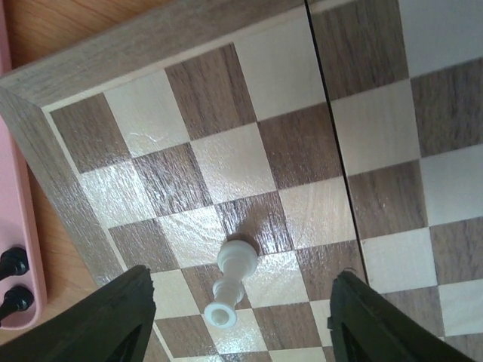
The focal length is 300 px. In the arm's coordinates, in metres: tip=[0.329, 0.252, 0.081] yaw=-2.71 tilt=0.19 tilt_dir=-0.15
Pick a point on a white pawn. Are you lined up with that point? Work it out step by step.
White pawn: at (237, 259)
Where the gripper would land: (260, 223)
Gap right in the picture ≈ -0.009 m
Gap up in the picture ≈ -0.016 m
Picture right, in the arm's axes = (cos(yaw), sin(yaw)) = (cos(-2.71), sin(-2.71)) = (-0.908, -0.418)
Picture up, in the arm's axes = (-sin(yaw), cos(yaw)) = (0.418, -0.908)
Move = gap right × picture right + gap up × picture up = -0.009 × (-0.908, -0.418) + (-0.016) × (0.418, -0.908) = (0.001, 0.018) m
New position = tip + move = (0.329, 0.252) + (0.001, 0.018) = (0.330, 0.270) m
Length of the move = √(0.001² + 0.018²) = 0.018 m
Lined up (within 0.02 m)? 0.018 < 0.02, so yes
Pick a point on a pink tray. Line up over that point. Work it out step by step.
Pink tray: at (17, 222)
Where the gripper would land: (260, 223)
Gap right in the picture ≈ -0.158 m
Gap up in the picture ≈ -0.025 m
Picture right, in the arm's axes = (cos(yaw), sin(yaw)) = (cos(-2.71), sin(-2.71)) = (-0.908, -0.418)
Picture up, in the arm's axes = (-sin(yaw), cos(yaw)) = (0.418, -0.908)
Move = gap right × picture right + gap up × picture up = -0.158 × (-0.908, -0.418) + (-0.025) × (0.418, -0.908) = (0.133, 0.089) m
New position = tip + move = (0.329, 0.252) + (0.133, 0.089) = (0.462, 0.341) m
Length of the move = √(0.133² + 0.089²) = 0.160 m
Lined up to begin with (within 0.02 m)? 0.160 ≥ 0.02, so no
